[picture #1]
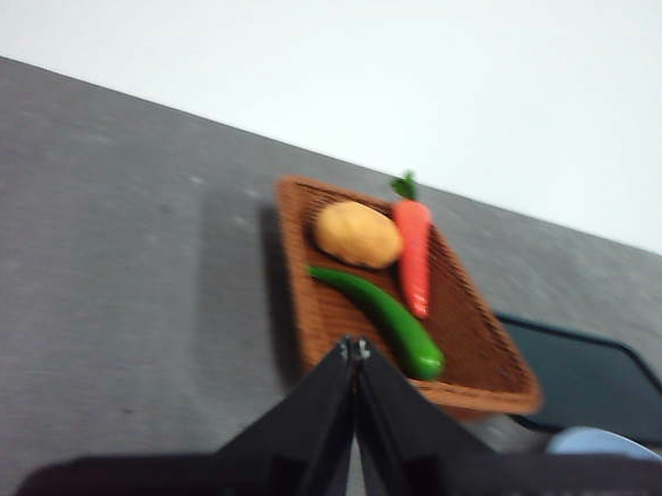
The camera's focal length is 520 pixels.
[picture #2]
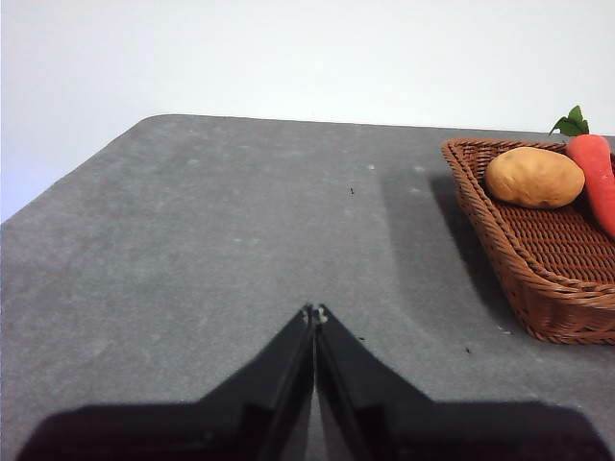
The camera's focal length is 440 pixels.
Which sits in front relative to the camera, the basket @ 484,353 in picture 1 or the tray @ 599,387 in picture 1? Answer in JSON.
{"result": "basket"}

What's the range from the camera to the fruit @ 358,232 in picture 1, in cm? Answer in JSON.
{"result_cm": 51.1}

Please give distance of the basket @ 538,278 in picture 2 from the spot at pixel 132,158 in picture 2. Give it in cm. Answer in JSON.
{"result_cm": 49.8}

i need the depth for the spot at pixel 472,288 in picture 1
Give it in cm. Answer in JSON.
{"result_cm": 49.8}

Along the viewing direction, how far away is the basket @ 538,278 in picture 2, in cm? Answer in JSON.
{"result_cm": 27.0}

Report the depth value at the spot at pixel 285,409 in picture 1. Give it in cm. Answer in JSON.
{"result_cm": 9.2}

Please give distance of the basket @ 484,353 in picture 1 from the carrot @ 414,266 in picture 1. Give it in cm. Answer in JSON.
{"result_cm": 11.7}

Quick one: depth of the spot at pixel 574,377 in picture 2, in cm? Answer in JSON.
{"result_cm": 28.5}

